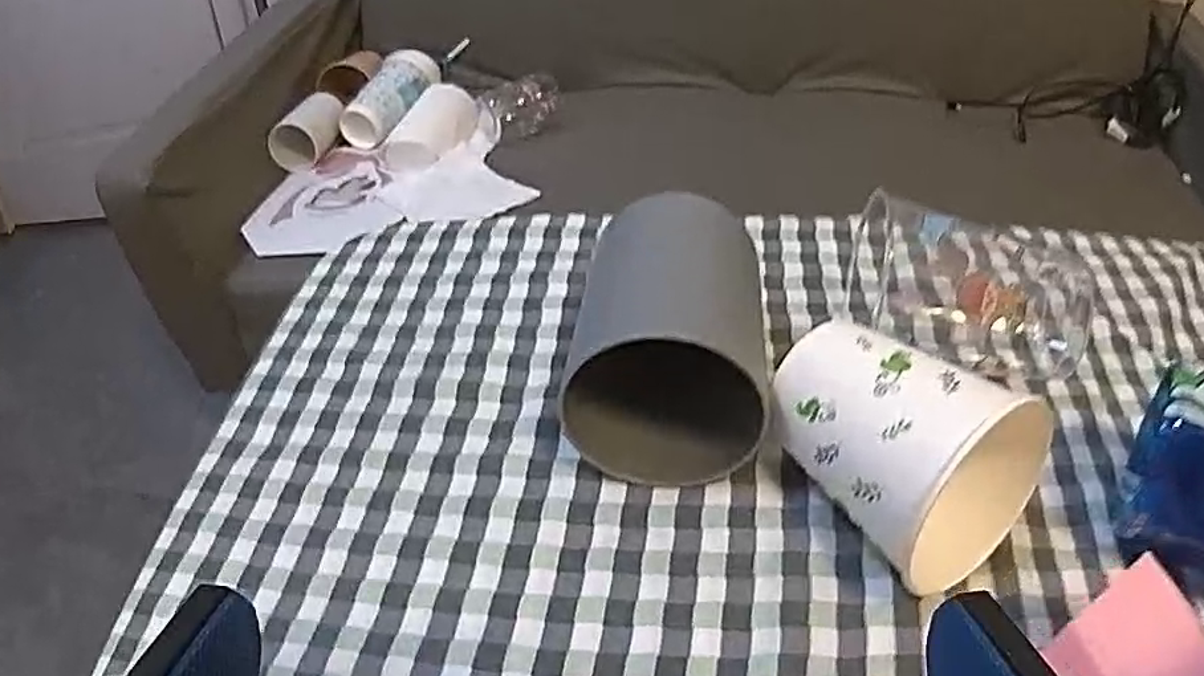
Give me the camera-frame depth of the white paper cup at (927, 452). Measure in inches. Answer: 8.7 in
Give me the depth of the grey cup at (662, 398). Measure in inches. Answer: 12.8 in
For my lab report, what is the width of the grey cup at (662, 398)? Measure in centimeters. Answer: 6.6 cm
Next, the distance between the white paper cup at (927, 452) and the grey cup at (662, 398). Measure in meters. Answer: 0.124 m
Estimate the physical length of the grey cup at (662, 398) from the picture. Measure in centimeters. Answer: 11.4 cm
